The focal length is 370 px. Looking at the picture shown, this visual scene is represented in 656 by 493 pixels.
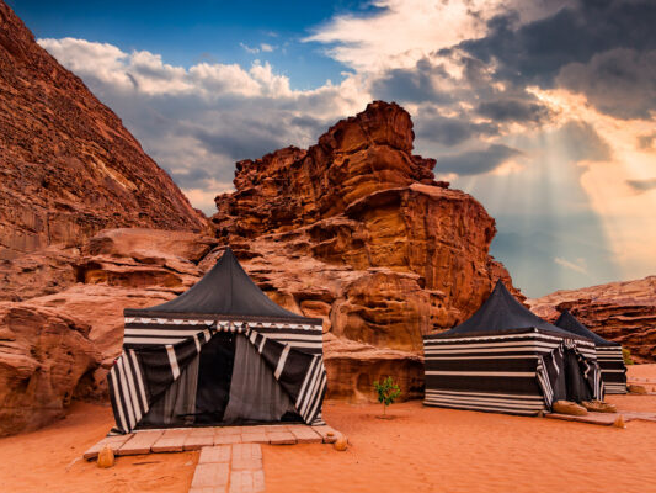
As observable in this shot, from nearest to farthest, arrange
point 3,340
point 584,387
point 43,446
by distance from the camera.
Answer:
1. point 43,446
2. point 3,340
3. point 584,387

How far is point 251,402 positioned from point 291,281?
12.0m

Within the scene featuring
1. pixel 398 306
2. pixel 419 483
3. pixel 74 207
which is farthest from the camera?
pixel 74 207

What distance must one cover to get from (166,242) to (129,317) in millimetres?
20630

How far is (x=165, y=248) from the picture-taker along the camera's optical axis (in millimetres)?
26734

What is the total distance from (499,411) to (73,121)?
62936 mm

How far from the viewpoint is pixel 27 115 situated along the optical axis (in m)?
44.4

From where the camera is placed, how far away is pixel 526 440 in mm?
8139

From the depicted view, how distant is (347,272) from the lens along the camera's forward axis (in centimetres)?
2185

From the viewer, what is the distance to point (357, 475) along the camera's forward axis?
18.2ft

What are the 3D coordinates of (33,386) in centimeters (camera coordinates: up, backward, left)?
(-336, -911, 707)

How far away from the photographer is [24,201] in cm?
3196

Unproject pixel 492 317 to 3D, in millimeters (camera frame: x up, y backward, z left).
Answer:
(-2501, -13037, -5850)

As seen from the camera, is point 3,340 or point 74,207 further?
point 74,207

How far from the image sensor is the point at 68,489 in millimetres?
5017

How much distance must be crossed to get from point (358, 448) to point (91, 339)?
11.2 m

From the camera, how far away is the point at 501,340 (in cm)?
1207

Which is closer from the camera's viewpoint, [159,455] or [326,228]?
[159,455]

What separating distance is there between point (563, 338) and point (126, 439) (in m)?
13.1

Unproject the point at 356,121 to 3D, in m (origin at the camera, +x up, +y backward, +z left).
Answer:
(9.20, -27.30, -2.11)

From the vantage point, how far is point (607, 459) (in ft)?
21.7

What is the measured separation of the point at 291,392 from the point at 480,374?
709 centimetres

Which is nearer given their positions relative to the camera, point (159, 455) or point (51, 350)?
point (159, 455)
